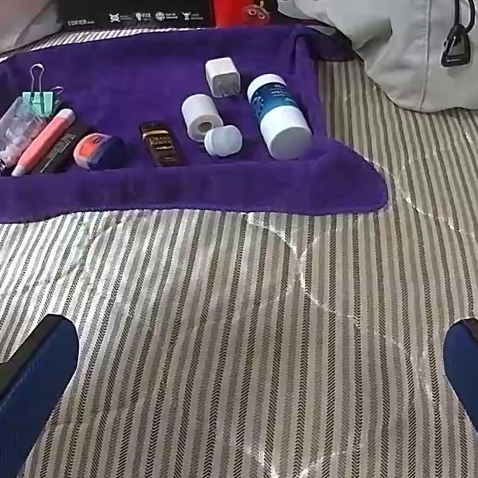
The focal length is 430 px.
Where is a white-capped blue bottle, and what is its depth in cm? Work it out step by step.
Pixel: (286, 132)
Edges: (259, 125), (298, 107)
Size in the image = sqrt((298 - 259)^2 + (125 - 107)^2) = 43 px
Physical size: about 3.3 cm
Depth = focal length * physical size / size in the image = 430 * 3.3 / 43 = 33.0 cm
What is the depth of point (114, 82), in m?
0.42
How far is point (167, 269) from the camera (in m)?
0.28
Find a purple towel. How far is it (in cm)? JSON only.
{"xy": [119, 84], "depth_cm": 42.0}
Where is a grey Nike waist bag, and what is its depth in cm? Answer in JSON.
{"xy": [460, 12], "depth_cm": 30.8}
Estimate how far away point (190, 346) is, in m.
0.25
